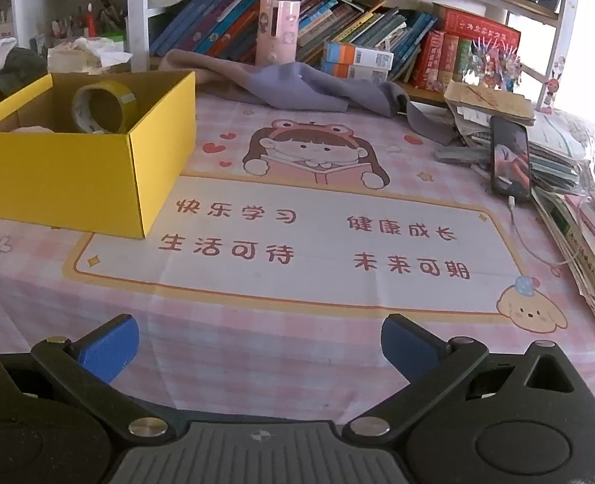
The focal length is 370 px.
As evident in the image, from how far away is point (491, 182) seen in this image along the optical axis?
541mm

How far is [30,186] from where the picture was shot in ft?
1.05

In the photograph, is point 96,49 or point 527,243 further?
point 96,49

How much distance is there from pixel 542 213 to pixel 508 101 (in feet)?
0.84

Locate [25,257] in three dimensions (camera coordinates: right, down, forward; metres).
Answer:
(-0.281, 0.019, 0.317)

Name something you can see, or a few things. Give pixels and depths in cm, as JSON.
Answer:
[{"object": "purple cloth", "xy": [300, 88], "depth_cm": 66.5}, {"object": "phone", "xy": [509, 164], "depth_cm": 54.0}]

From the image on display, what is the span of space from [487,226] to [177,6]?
2.617 feet

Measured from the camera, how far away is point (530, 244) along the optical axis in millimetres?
454

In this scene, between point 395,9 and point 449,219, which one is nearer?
point 449,219

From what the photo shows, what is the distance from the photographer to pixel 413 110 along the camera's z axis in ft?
2.28

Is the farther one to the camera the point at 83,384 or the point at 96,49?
the point at 96,49

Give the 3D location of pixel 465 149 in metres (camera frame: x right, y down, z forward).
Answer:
(0.299, -0.157, 0.603)

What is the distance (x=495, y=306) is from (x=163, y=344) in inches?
13.18

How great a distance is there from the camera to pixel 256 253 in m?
0.38

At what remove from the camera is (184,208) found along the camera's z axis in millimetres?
416

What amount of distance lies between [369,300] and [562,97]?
862 mm

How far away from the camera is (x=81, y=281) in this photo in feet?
1.02

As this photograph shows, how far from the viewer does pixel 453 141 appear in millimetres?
681
